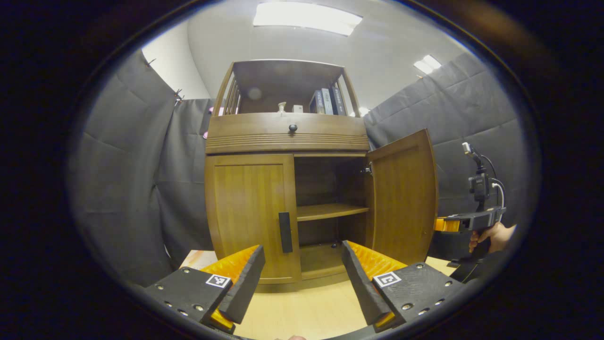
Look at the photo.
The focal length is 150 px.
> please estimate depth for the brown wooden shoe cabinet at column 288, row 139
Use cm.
39.8 cm from the camera.
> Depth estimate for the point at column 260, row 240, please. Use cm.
34.8 cm from the camera.
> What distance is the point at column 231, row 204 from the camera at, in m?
Looks like 0.343 m.
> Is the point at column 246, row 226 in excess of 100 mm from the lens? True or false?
true
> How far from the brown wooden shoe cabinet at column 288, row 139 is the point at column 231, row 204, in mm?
Close to 244 mm.
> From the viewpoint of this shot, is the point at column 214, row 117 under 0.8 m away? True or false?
true
